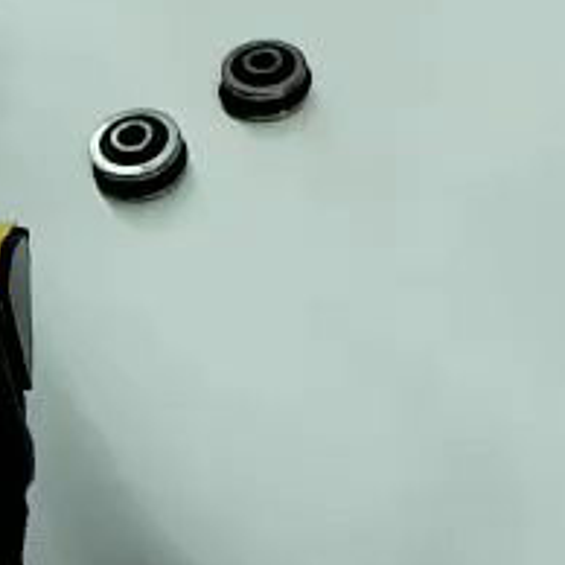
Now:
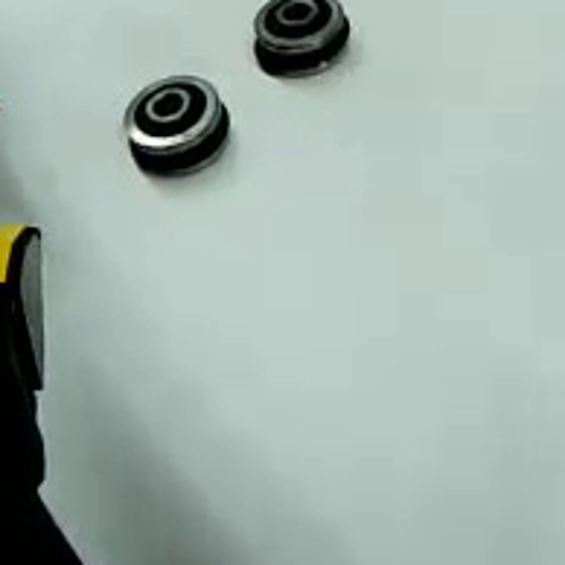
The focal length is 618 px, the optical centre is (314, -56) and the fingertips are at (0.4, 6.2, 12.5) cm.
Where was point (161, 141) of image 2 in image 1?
[122, 169]
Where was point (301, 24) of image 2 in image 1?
[266, 73]
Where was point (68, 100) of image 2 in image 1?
[30, 114]
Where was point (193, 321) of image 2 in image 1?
[141, 341]
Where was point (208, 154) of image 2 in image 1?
[166, 185]
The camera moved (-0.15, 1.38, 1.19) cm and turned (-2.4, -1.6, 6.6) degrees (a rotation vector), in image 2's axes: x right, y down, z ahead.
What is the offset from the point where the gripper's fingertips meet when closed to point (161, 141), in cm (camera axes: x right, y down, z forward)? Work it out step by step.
Match in image 1: (122, 169)
Lens distortion: too large to triangulate
Estimated depth ≈ 22.6 cm
Right of the camera ≈ -5.9 cm
Down from the camera ≈ 7.6 cm
From the fingertips = (right, down, depth) − fingertips = (-5.9, 7.6, 22.6) − (0.4, 6.2, 12.5) = (-6.3, 1.4, 10.1) cm
Would closing now pinch that exact spot? no
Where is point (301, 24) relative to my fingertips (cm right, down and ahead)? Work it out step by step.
Match in image 1: (266, 73)
Lens distortion: small
With the camera's turn undone = (266, 73) rotated by (2.4, 1.6, -6.6) degrees = (297, 50)
Disparity in y = 50 − 24 = 26 px
Pixels from centre = 50 − (-56) = 106 px
Depth = (focal length × move down − pixels from centre × move ahead) ÷ disparity = (618 × 1.38 − 106 × 1.19) ÷ 26 = (852.84 − 126.14) ÷ 26 = 726.7 ÷ 26 = 28.0 cm
Right of the camera = (x − centre x) × depth ÷ focal length = (301 − 314) × 28.0 ÷ 618 = -0.6 cm
Down from the camera = (y − centre y) × depth ÷ focal length = (24 − (-56)) × 28.0 ÷ 618 = 3.6 cm
From the fingertips = (right, down, depth) − fingertips = (-0.6, 3.6, 28.0) − (0.4, 6.2, 12.5) = (-1.0, -2.6, 15.5) cm
Would closing now pinch that exact spot? no
